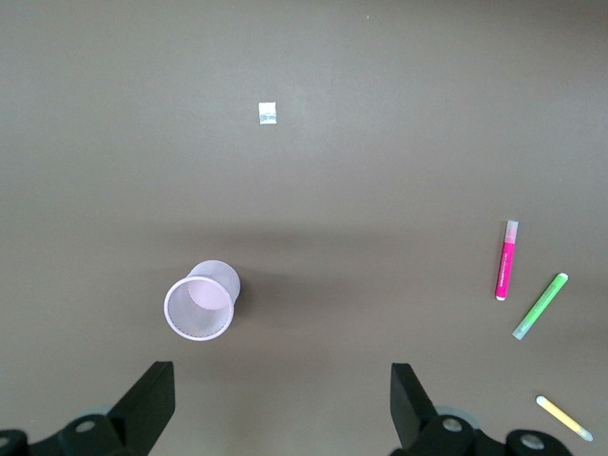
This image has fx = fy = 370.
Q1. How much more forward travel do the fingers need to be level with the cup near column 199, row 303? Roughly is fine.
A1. 16in

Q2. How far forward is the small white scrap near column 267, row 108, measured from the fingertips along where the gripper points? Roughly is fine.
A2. 15in

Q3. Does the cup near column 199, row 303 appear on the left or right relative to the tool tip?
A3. left

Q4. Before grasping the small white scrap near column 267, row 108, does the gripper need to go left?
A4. yes

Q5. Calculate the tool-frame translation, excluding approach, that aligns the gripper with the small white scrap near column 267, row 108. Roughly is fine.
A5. left by 2in, then up by 8in

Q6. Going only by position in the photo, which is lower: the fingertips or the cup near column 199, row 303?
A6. the fingertips

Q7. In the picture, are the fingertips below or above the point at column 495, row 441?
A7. above

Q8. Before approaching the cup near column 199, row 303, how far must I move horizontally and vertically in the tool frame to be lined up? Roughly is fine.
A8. left by 6in, then down by 3in

